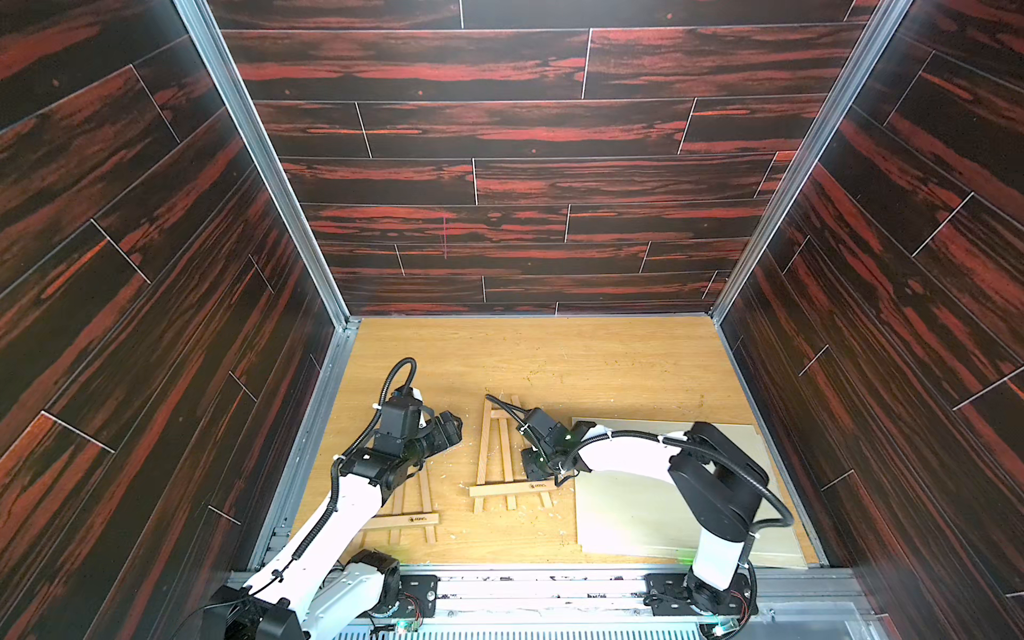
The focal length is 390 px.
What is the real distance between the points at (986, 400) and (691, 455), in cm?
43.7
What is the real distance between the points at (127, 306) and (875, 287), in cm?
122.4
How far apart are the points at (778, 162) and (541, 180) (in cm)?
54.0
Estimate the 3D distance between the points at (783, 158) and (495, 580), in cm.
110.3
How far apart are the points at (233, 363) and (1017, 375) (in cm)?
125.7
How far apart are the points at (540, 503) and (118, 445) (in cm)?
72.4
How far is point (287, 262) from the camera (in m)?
0.971
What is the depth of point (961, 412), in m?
0.576
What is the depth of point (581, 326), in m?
1.207
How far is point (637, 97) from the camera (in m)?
0.771
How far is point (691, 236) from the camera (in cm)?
102.4
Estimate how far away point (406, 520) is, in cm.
79.7
